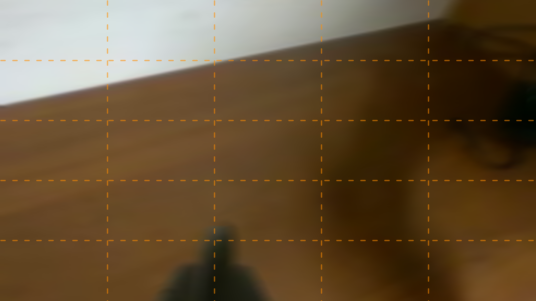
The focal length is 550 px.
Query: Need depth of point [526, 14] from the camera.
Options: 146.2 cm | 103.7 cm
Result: 103.7 cm
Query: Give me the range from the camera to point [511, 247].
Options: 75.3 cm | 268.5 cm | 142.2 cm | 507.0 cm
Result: 75.3 cm
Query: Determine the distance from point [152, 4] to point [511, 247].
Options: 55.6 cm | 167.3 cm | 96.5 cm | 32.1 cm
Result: 55.6 cm
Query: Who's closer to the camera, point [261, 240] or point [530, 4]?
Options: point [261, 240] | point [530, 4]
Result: point [261, 240]
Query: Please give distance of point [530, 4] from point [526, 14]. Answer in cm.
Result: 2.0 cm
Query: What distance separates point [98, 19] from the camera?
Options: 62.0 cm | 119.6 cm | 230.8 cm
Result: 62.0 cm
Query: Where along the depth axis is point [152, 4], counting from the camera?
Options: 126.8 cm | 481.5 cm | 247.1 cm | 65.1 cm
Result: 65.1 cm
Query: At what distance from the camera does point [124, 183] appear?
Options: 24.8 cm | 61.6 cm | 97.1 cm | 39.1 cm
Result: 61.6 cm
